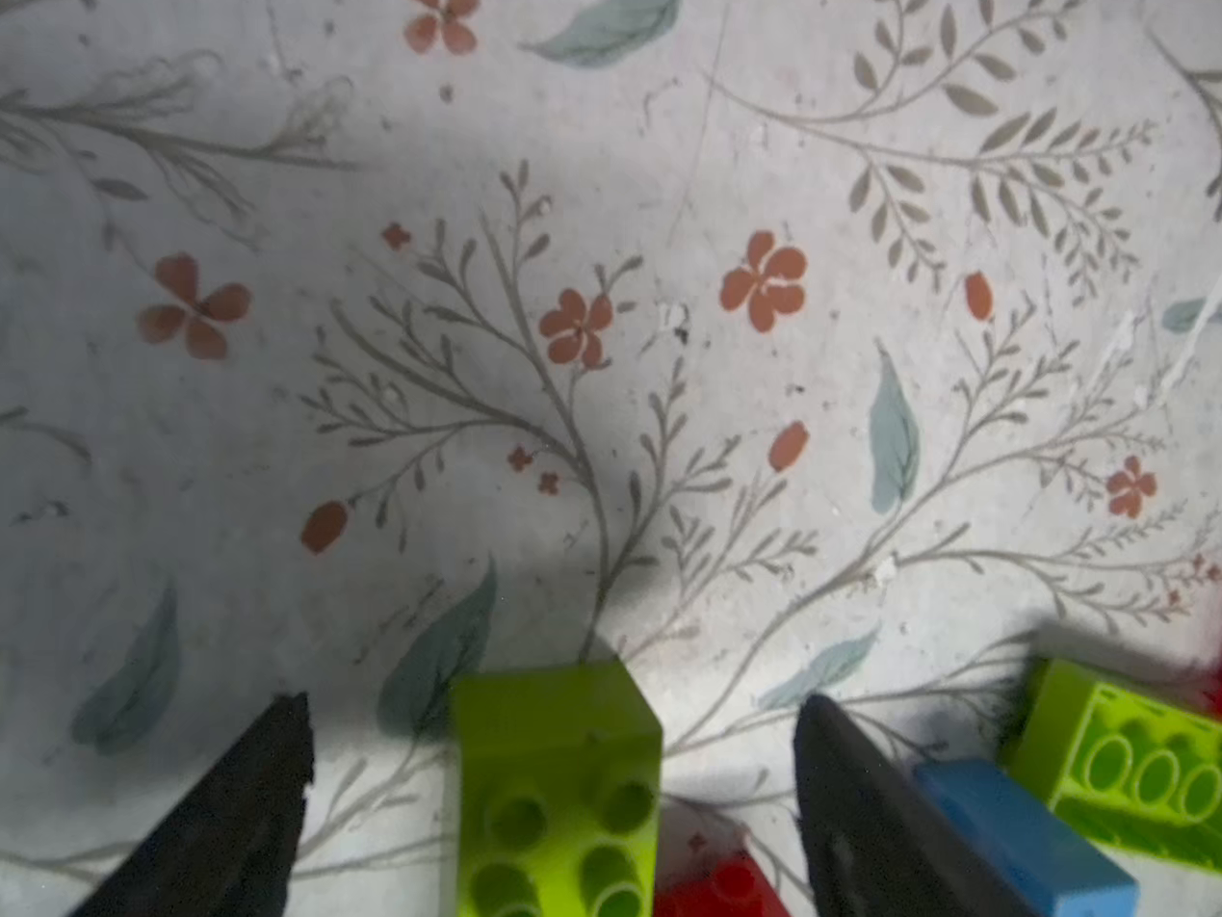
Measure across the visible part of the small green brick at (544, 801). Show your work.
True size ≈ 3.1 cm
Endpoints: (459, 801), (659, 801)
Size in the image = 659 − 459 = 200 px
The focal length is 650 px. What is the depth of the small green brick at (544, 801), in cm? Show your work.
Distance from the camera = focal length × true size ÷ size in the image = 650 × 3.1 ÷ 200 = 10.1 cm
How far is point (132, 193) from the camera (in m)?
0.090
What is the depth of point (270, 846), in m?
0.083
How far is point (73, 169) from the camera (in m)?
0.088
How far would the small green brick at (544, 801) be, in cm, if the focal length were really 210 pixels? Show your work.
Distance from the camera = focal length × true size ÷ size in the image = 210 × 3.1 ÷ 200 = 3.3 cm
